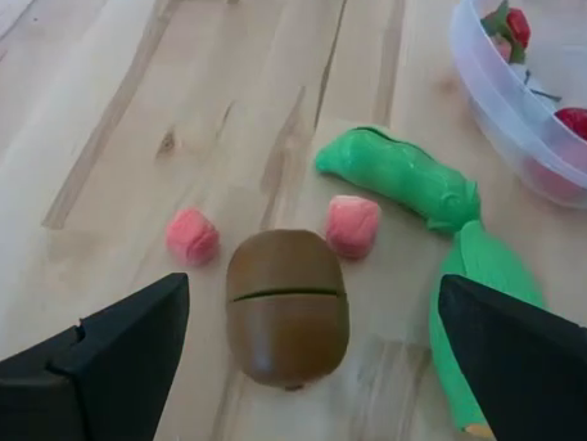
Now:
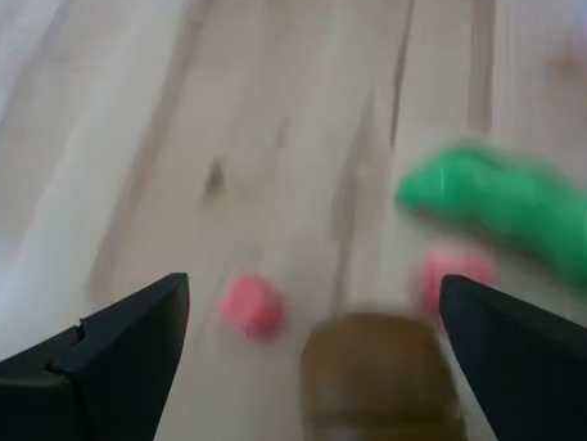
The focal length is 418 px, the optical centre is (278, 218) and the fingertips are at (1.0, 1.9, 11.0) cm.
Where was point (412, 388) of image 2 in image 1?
[318, 279]
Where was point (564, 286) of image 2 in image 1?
[430, 235]
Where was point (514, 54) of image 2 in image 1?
[412, 74]
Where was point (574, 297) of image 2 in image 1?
[436, 242]
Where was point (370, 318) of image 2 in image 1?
[286, 232]
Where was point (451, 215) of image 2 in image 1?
[353, 177]
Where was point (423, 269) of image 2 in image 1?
[329, 212]
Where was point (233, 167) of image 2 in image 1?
[185, 133]
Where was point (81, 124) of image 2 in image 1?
[51, 91]
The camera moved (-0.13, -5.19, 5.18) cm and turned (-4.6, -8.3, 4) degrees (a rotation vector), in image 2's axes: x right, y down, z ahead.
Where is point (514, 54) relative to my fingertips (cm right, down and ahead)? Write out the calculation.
Match in image 1: (412, 74)
Lens distortion: small
With the camera's turn undone = (412, 74) rotated by (4.6, 8.3, -4) degrees = (476, 13)
Disparity in y = 13 - 54 = -41 px
Pixels from centre = 13 - 218 = -205 px
Depth = (focal length * move down - pixels from centre * move ahead) / disparity = (418 * (-5.19) - (-205) * 5.18) / (-41) = (-2169.42 - (-1061.9)) / (-41) = -1107.52 / (-41) = 27.0 cm
Right of the camera ~ 15.4 cm
Down from the camera ~ -10.8 cm
From the fingertips = (right, down, depth) - fingertips = (15.4, -10.8, 27.0) - (1.0, 1.9, 11.0) = (14.4, -12.7, 16.0) cm
Between the fingers? no
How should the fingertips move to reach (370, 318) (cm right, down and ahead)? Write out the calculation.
Match in image 1: (286, 232)
Lens distortion: small
With the camera's turn undone = (286, 232) rotated by (4.6, 8.3, -4) degrees = (347, 196)
Disparity in y = 196 - 318 = -122 px
Pixels from centre = 196 - 218 = -22 px
Depth = (focal length * move down - pixels from centre * move ahead) / disparity = (418 * (-5.19) - (-22) * 5.18) / (-122) = (-2169.42 - (-113.96)) / (-122) = -2055.46 / (-122) = 16.8 cm
Right of the camera = (x - centre x) * depth / focal length = (370 - 278) * 16.8 / 418 = 3.7 cm
Down from the camera = (y - centre y) * depth / focal length = (318 - 218) * 16.8 / 418 = 4.0 cm
From the fingertips = (right, down, depth) - fingertips = (3.7, 4.0, 16.8) - (1.0, 1.9, 11.0) = (2.7, 2.1, 5.8) cm
Between the fingers? no
